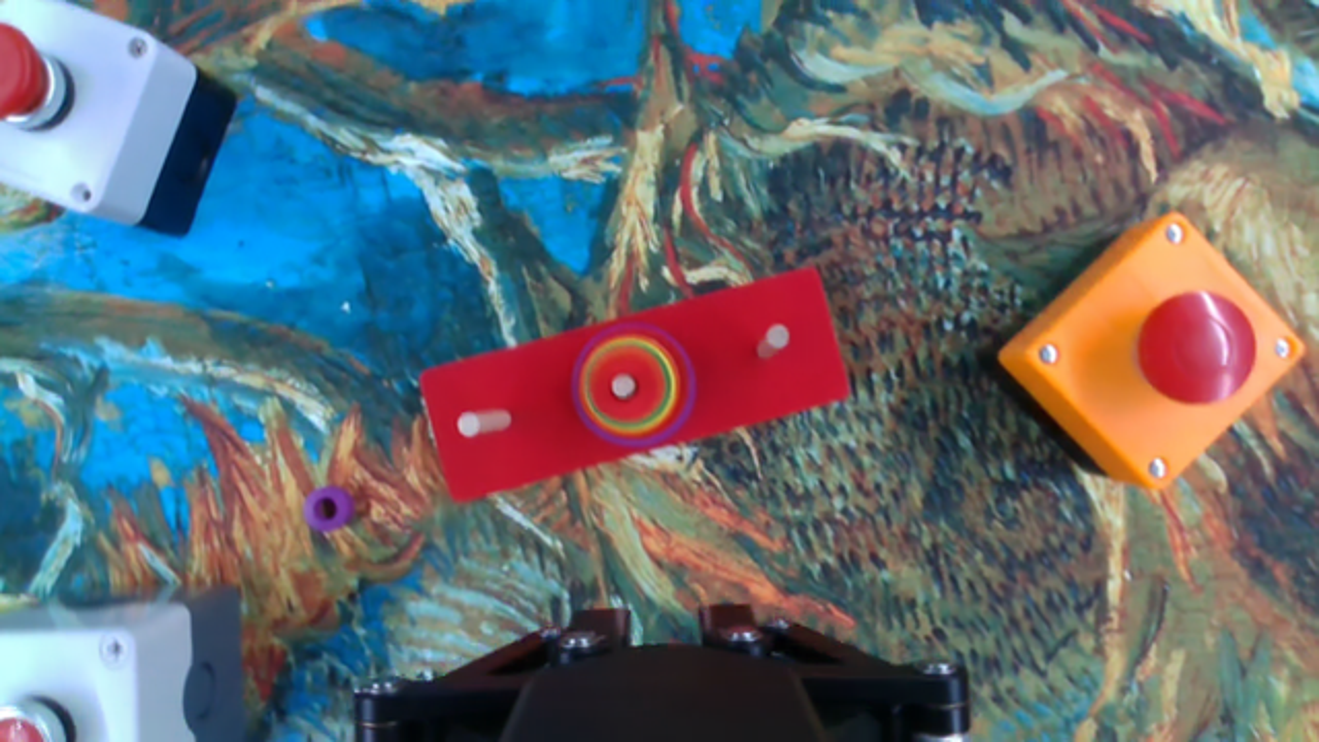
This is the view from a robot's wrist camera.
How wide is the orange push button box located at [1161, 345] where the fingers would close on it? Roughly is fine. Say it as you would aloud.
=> eight centimetres
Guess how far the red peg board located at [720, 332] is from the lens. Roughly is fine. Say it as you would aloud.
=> forty centimetres
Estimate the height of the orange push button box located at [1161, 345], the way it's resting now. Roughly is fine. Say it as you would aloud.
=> nine centimetres
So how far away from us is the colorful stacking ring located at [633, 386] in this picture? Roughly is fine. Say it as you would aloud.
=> thirty-four centimetres
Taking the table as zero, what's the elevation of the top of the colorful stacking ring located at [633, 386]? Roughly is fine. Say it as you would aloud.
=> seven centimetres
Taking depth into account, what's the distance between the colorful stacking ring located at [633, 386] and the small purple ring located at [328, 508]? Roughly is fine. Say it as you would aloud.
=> sixteen centimetres
